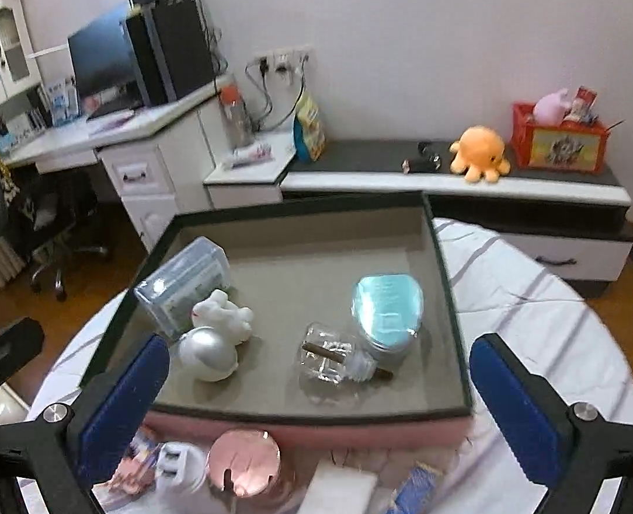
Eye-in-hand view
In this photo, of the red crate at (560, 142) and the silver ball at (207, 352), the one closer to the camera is the silver ball.
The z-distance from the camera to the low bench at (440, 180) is 104.1 centimetres.
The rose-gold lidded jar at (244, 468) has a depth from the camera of 18.1 centimetres.
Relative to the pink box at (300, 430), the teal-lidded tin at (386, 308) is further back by 6.8 centimetres.
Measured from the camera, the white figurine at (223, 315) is 27.5 centimetres away.
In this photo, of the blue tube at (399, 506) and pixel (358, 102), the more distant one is pixel (358, 102).
